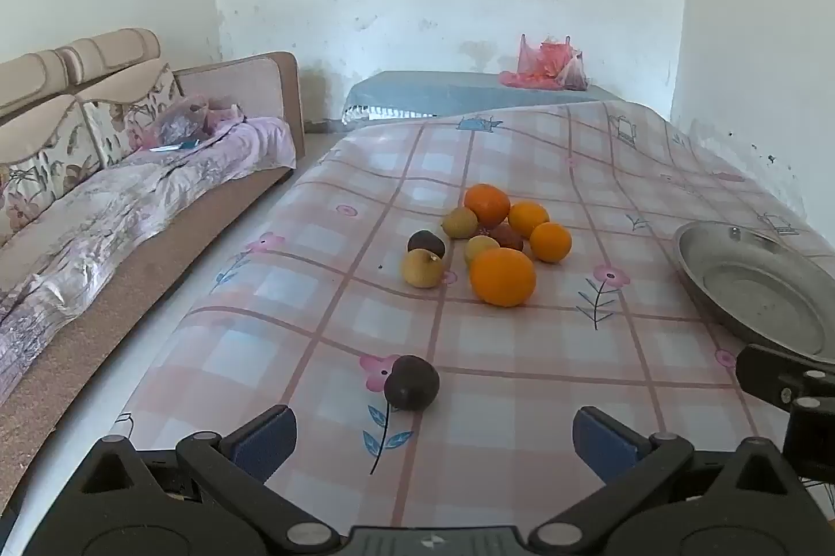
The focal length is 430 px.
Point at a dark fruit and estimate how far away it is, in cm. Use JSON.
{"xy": [413, 382], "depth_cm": 19.8}
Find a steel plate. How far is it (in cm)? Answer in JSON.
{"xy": [771, 297], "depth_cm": 26.2}
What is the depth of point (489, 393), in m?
0.210
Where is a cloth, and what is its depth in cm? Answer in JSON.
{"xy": [305, 323], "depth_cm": 24.3}
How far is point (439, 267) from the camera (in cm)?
28.4
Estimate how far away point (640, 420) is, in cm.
19.2
